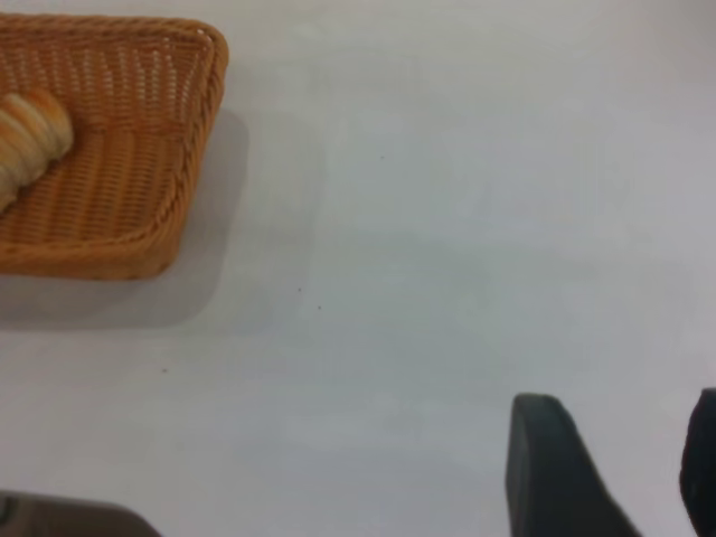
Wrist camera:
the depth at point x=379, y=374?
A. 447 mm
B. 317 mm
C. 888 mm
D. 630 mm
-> A. 447 mm
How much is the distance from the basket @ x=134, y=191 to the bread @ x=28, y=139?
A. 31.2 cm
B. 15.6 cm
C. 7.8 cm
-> C. 7.8 cm
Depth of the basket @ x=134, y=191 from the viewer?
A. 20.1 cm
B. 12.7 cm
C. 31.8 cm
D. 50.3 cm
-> D. 50.3 cm
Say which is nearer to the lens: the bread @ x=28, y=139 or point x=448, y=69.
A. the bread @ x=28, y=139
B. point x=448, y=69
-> A. the bread @ x=28, y=139
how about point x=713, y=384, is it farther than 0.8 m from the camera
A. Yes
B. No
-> B. No
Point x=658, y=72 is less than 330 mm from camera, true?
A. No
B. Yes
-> A. No
